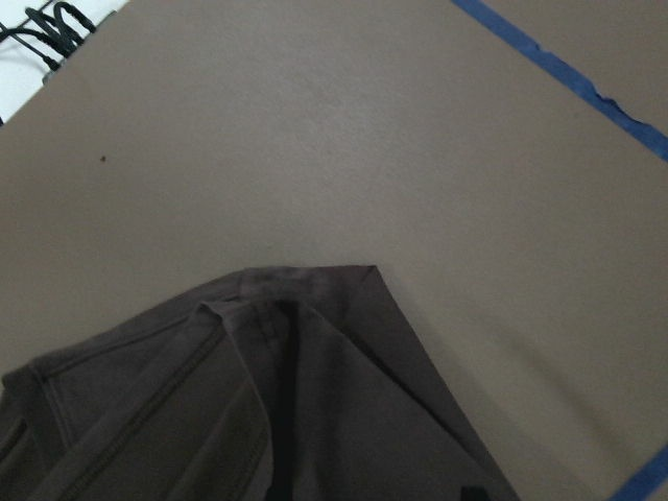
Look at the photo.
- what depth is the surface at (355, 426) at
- 23.3 cm
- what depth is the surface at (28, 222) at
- 30.3 cm
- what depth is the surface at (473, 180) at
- 25.1 cm
